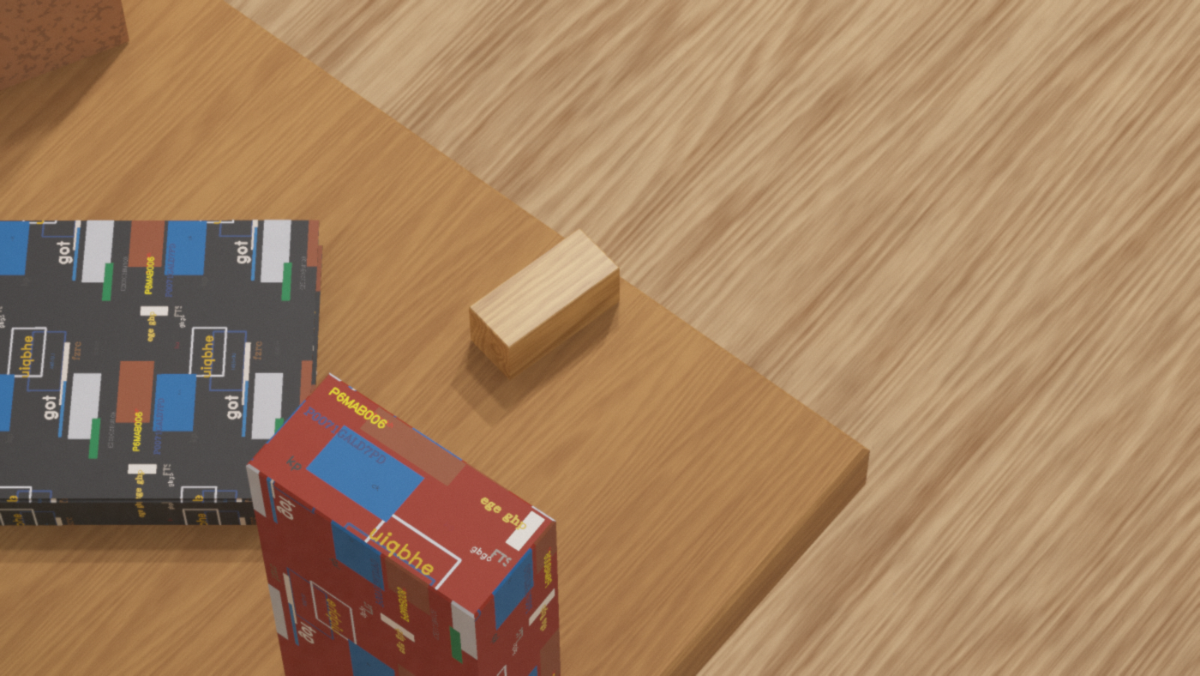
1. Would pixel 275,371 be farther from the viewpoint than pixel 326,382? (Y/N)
Y
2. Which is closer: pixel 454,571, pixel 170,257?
pixel 454,571
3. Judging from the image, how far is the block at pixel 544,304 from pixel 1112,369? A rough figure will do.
3 feet
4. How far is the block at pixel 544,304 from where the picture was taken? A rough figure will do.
4 feet
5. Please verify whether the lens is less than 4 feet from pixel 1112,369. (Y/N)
N
